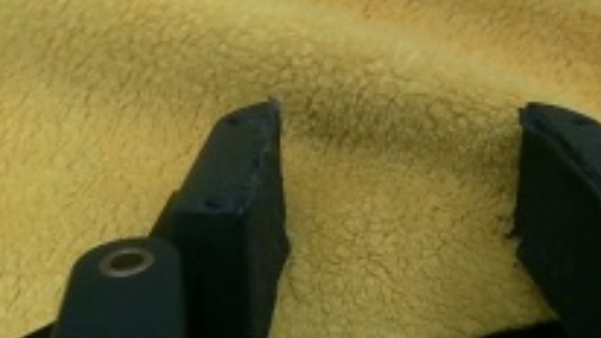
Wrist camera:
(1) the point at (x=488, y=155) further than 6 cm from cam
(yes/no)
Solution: yes
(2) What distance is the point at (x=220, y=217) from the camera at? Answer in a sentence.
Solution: I'd say 7.1 cm.
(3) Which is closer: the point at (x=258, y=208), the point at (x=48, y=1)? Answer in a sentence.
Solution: The nearer one is the point at (x=258, y=208).
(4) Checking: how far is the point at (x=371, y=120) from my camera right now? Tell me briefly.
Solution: 9.9 cm.
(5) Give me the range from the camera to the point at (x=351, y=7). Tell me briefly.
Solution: Estimated at 11.9 cm.
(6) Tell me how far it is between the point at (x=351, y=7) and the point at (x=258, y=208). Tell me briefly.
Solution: About 5.7 cm, straight-line.
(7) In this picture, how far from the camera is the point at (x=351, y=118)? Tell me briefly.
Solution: Close to 10.0 cm.
